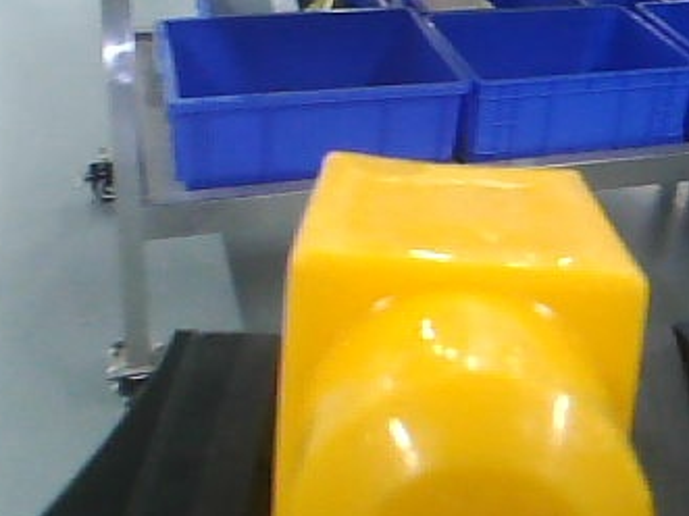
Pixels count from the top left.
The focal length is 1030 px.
<question>For the surface at 227,336 and the surface at 171,286, whose distance to the camera is larger?</question>
<answer>The surface at 171,286</answer>
<question>Give the depth of the surface at 3,9 relative to the camera.</question>
<answer>3.42 meters</answer>
<question>the surface at 369,254 vs the surface at 633,57, which is further away</question>
<answer>The surface at 633,57</answer>
<question>How far does the surface at 84,140 sit from the surface at 171,286?</question>
<answer>0.72 meters</answer>
